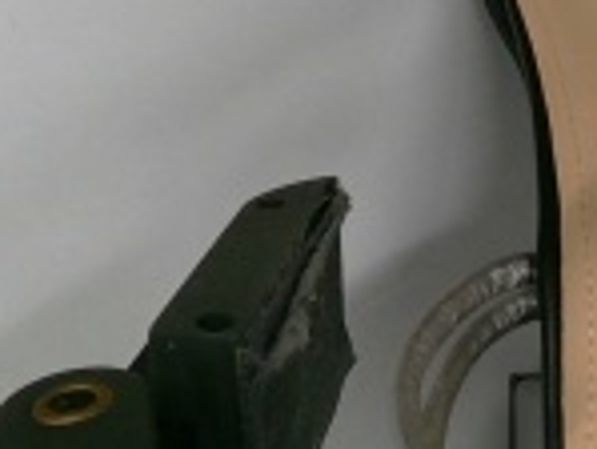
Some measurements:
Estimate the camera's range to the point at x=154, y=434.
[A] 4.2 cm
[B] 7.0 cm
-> B
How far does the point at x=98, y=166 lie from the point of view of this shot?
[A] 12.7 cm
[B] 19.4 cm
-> B
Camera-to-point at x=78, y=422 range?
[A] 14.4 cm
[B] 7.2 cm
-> B
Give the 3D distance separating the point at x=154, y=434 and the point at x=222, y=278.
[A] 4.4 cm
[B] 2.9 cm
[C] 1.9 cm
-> C
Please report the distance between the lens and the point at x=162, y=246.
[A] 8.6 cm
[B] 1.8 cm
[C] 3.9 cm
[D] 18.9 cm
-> D
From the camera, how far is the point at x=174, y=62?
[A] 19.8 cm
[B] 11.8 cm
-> A
